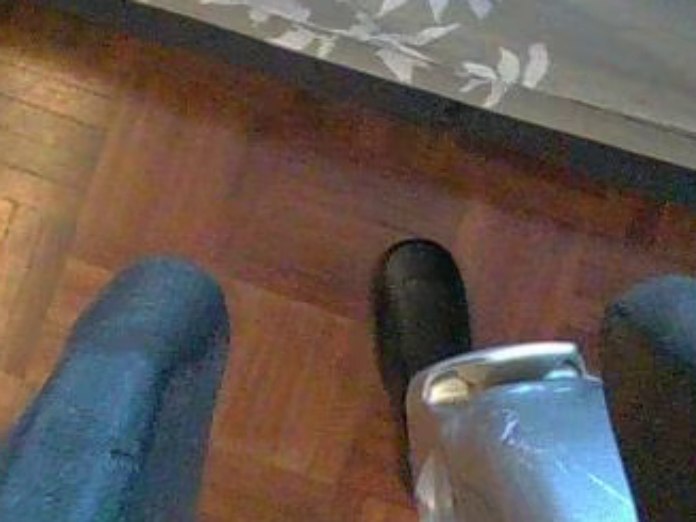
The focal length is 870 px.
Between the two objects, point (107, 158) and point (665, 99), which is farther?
point (107, 158)

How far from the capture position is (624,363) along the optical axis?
0.101 m

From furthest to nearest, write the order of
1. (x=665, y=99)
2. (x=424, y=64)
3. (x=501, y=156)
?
(x=501, y=156) > (x=424, y=64) > (x=665, y=99)

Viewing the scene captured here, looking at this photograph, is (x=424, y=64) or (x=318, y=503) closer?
(x=424, y=64)

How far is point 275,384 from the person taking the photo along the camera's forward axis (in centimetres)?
67.4

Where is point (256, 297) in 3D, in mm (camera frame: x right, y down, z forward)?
(-72, 28, 672)

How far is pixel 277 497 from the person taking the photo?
0.678m

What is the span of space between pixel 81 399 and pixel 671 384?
0.057 m

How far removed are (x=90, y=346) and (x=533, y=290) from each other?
616mm

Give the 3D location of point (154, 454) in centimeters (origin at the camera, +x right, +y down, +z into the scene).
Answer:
(-1.5, 1.5, 6.7)

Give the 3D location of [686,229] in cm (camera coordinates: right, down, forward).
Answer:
(26.5, -2.5, 67.0)

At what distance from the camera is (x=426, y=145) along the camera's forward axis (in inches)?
26.28

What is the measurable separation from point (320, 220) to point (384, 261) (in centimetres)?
5.9

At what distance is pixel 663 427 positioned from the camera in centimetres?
8.9

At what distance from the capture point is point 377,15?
0.400 meters

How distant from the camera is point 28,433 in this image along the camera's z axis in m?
0.066

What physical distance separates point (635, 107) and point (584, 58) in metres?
0.044

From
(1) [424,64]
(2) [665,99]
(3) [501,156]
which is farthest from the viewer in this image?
(3) [501,156]

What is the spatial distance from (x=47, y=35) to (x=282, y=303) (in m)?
0.277

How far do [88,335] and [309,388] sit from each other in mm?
602

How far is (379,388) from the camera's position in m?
0.676

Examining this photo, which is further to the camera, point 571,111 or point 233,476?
point 233,476

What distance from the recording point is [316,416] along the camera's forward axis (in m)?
0.675
